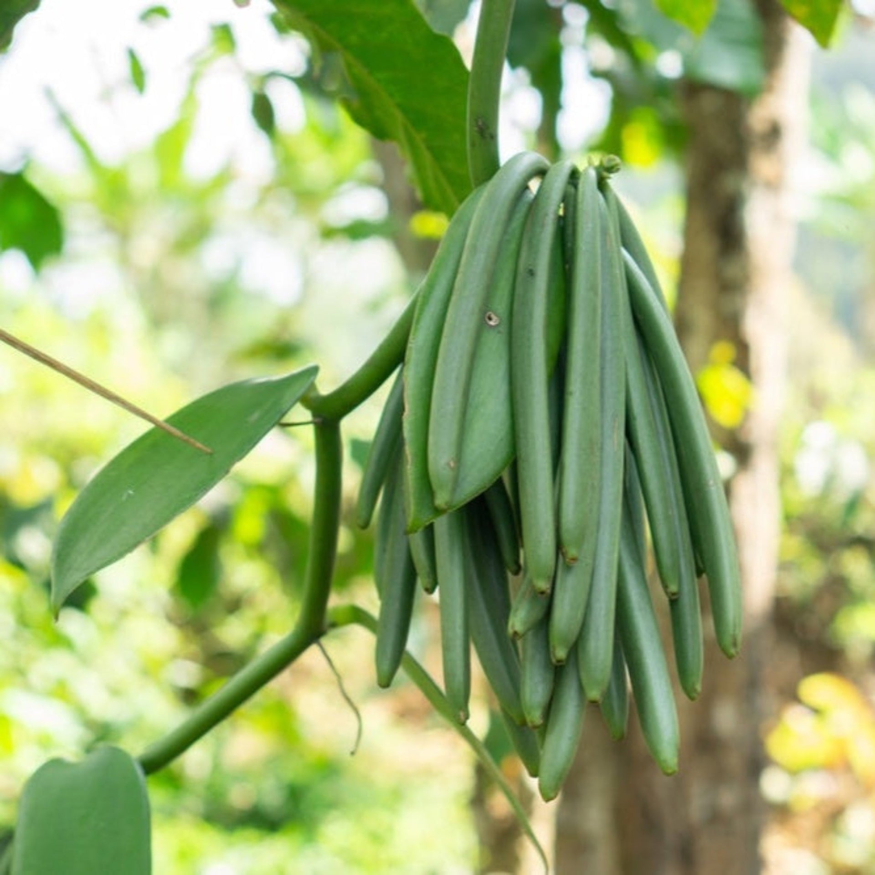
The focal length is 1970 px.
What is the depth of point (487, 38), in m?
0.69
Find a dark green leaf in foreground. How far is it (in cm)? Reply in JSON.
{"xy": [164, 476], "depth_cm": 69.6}
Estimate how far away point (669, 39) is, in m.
1.26
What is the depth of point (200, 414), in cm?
72.2
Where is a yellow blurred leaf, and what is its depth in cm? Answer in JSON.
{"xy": [724, 387], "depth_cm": 148.8}
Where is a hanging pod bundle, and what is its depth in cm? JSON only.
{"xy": [550, 471], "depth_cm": 62.5}
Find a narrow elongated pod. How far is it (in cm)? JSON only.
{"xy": [611, 474], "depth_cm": 63.8}
